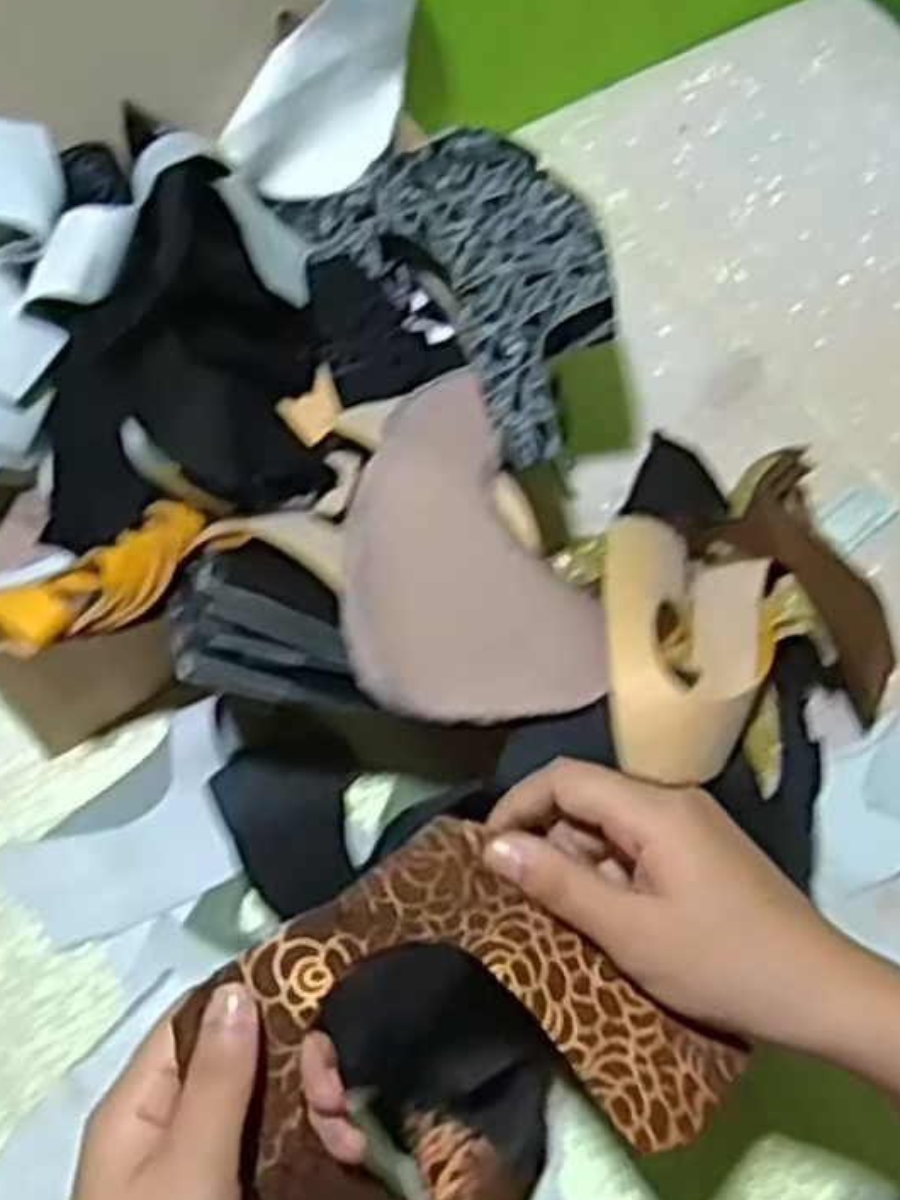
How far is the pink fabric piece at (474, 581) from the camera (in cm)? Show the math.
Edge pixels: (468, 368), (468, 722)
True span ≈ 15.0 cm
Span in the image = 722 − 368 = 354 px
Focal length ≈ 1280 px
Distance = focal length × true span ÷ span in the image = 1280 × 15.0 ÷ 354 = 54.2 cm
